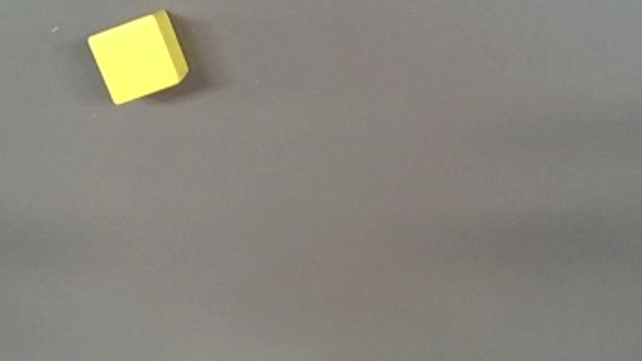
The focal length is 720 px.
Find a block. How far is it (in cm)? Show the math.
Position in the image: (139, 56)
Endpoints: (127, 23), (152, 93)
Size in the image = sqrt((152 - 127)^2 + (93 - 23)^2) = 74 px
True size: about 4.9 cm
Distance from the camera = focal length * true size / size in the image = 720 * 4.9 / 74 = 47.7 cm
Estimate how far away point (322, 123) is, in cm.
54.4
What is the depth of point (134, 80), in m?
0.488
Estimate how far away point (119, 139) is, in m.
0.552
